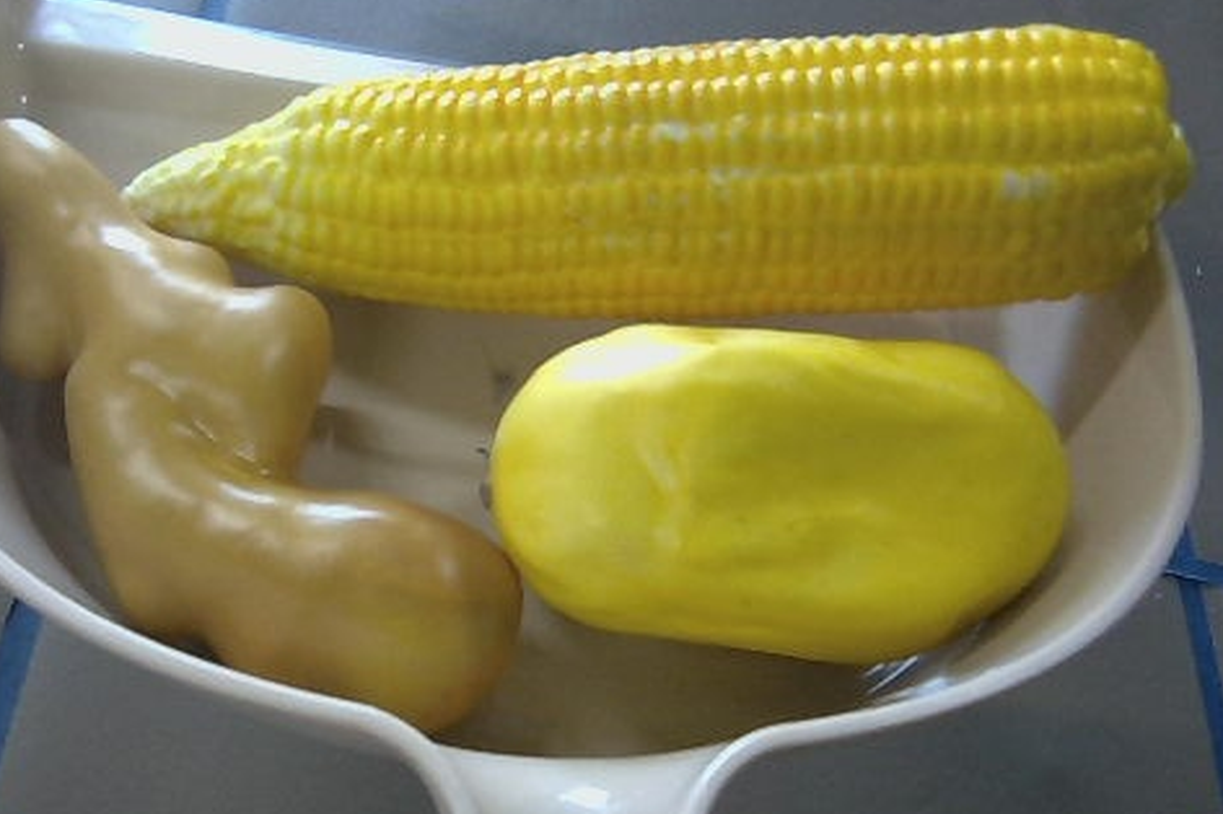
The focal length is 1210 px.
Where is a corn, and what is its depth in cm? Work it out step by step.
Pixel: (991, 164)
Edge pixels: (134, 205), (1187, 157)
Size in pixels = √((1187 − 134)² + (205 − 157)²) = 1054 px
Real size ≈ 18.2 cm
Depth = focal length × real size / size in pixels = 1210 × 18.2 / 1054 = 20.9 cm
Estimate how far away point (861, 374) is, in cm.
18.6
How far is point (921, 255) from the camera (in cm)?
20.4
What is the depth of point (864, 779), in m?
0.376
